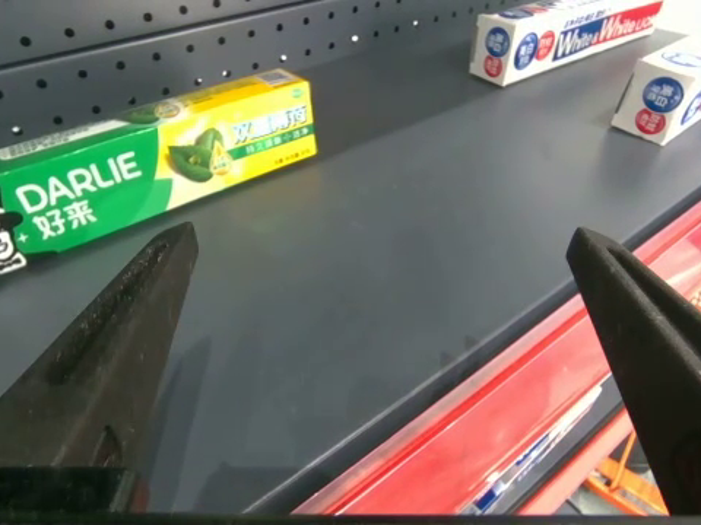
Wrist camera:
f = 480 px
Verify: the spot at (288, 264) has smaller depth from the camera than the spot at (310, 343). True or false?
False.
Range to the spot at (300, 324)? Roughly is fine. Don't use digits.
Nineteen centimetres.
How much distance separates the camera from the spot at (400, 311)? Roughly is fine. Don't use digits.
Twenty centimetres.
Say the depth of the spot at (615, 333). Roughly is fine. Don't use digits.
Eleven centimetres.
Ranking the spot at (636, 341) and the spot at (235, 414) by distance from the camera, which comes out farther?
The spot at (235, 414).
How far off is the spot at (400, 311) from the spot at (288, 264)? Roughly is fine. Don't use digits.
Six centimetres.
